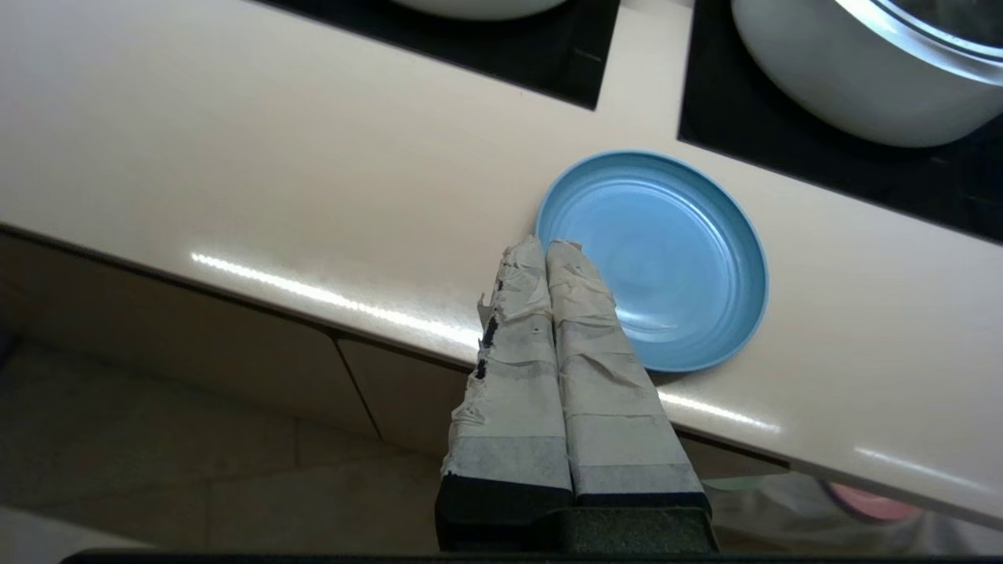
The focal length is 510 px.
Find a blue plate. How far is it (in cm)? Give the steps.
Location: (663, 232)
Endpoints: (585, 160), (742, 346)
Apparent size = sqrt((742 - 585)^2 + (346 - 160)^2) = 243 px
Real size: about 19.5 cm
Distance from the camera = focal length * real size / apparent size = 510 * 19.5 / 243 = 40.9 cm
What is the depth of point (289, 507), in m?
1.09
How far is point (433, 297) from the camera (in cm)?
38.9
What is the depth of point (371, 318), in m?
0.38
